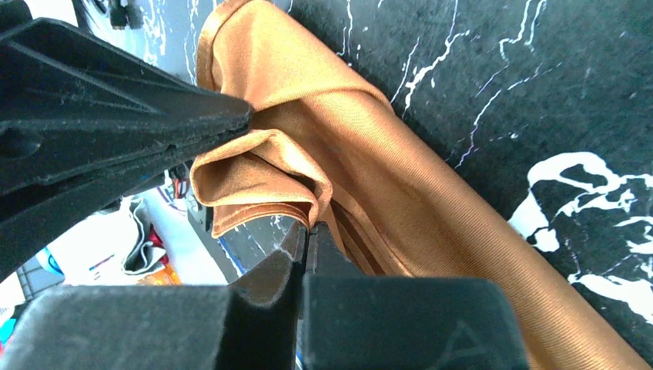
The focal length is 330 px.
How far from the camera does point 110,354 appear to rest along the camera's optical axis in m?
0.03

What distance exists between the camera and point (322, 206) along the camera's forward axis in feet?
0.46

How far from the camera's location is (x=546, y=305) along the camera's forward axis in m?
0.10

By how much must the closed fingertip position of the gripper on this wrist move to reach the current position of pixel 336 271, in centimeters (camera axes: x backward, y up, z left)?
(6.3, -0.4, -1.0)

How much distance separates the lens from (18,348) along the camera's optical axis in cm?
2.9

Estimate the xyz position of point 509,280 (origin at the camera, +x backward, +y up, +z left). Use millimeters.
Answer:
(-106, -30, -58)

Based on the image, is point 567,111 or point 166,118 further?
point 166,118

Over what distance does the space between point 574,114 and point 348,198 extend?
89 millimetres

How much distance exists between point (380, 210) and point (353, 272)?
5.9cm

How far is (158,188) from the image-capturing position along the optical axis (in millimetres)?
491

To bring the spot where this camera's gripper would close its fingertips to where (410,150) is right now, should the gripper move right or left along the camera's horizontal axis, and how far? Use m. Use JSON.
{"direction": "right", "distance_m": 0.038}

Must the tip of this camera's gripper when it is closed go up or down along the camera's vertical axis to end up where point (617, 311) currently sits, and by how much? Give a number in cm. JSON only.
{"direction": "down", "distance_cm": 2.0}

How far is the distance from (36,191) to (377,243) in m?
0.12

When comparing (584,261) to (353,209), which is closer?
(584,261)

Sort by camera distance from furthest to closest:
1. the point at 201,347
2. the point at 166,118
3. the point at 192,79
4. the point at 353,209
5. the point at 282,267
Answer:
the point at 192,79 > the point at 353,209 > the point at 166,118 > the point at 282,267 > the point at 201,347

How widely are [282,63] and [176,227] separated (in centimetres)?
43.4

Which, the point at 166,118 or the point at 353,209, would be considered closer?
the point at 166,118

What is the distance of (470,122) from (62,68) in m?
0.14

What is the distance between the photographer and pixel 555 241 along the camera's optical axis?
0.11 meters

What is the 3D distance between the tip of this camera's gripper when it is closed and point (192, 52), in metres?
0.19

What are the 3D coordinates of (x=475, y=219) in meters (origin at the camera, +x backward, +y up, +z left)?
(-0.109, -0.010, -0.049)

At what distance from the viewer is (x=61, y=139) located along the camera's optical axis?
0.09 meters

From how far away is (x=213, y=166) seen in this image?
14.6 cm

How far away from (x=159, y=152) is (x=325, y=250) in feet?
0.23

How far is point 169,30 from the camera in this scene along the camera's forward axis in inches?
10.79

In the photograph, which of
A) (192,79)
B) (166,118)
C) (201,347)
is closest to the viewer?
(201,347)

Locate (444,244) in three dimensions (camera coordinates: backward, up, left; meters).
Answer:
(-0.123, -0.021, -0.043)
